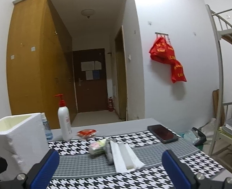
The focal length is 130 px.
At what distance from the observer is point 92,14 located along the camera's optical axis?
2373 mm

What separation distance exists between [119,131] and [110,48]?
3.460 metres

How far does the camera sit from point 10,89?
1273 millimetres

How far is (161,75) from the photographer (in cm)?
148.5

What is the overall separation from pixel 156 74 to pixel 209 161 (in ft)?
4.285

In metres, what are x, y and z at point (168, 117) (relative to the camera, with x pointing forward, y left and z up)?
(1.562, -0.722, -0.290)

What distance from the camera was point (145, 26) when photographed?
1396mm

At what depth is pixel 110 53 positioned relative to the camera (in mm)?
3681

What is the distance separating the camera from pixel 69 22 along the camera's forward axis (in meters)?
2.638

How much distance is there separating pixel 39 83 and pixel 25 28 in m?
0.877

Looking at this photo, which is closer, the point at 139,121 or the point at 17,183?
the point at 17,183

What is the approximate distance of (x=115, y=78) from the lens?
3.350 metres

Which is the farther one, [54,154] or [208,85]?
[208,85]

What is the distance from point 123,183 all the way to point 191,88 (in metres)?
1.773

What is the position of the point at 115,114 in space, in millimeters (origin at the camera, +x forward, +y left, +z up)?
(3574, 5, -574)

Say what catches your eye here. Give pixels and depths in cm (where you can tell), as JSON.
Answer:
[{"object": "small clear blue spray bottle", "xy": [47, 127]}, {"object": "black phone", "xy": [162, 133], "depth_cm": 47.0}]

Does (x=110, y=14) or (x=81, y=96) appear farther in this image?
(x=81, y=96)

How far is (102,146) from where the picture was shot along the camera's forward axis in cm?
37.1
